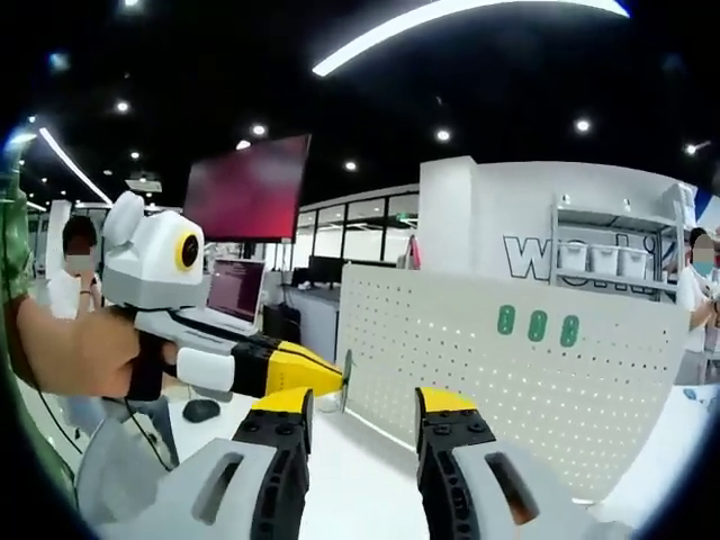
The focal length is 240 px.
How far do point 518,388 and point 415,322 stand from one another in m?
0.217

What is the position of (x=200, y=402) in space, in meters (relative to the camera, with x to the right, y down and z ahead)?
(-0.379, 0.288, 0.404)

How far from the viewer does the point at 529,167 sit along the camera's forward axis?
6.808 ft

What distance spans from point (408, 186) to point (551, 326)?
3.975 metres

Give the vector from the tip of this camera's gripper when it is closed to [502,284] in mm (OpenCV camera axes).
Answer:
(193, -48, 182)

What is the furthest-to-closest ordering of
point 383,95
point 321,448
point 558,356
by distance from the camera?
1. point 383,95
2. point 321,448
3. point 558,356

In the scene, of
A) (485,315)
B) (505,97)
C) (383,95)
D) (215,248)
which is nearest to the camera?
(485,315)

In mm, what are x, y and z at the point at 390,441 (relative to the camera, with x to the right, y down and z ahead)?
(60, 357, 433)

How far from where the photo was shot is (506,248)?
2338 mm

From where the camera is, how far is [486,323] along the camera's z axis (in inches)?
12.80

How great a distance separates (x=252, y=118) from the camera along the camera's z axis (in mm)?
2499

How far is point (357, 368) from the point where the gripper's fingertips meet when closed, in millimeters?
423

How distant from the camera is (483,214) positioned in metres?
2.538

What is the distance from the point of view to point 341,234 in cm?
501.2

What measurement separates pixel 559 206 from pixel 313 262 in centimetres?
283.9

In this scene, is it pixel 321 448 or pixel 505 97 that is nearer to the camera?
pixel 321 448

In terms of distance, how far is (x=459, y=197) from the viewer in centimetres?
246.8

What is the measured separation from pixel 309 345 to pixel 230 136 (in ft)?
11.012

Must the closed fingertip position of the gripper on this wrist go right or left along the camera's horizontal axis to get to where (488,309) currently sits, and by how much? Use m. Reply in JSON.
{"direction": "right", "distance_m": 0.178}

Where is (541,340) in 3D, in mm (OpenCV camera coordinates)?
(253, 87, 261)

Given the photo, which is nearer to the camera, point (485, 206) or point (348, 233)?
point (485, 206)

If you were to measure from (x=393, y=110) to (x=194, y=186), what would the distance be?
2581 millimetres

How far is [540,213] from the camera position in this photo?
2028mm

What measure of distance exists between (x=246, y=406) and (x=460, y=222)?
2.594 m

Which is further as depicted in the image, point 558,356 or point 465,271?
point 465,271

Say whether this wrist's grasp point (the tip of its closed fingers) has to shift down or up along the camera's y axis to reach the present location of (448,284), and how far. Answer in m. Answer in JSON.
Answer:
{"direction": "up", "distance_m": 0.047}

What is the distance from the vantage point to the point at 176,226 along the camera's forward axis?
112 mm
